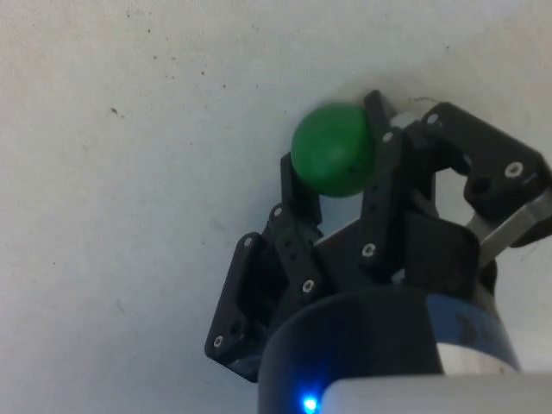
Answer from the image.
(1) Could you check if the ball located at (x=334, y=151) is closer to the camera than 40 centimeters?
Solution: Yes
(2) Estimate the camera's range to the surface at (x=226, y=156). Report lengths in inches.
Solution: Approximately 10.8 inches
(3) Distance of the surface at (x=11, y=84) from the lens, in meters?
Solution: Approximately 0.246 meters
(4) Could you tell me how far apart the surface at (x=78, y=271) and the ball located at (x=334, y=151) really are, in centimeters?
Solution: Approximately 18.8 centimeters
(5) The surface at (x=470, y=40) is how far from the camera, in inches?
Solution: Approximately 9.3 inches
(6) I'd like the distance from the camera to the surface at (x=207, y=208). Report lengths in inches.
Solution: Approximately 11.7 inches
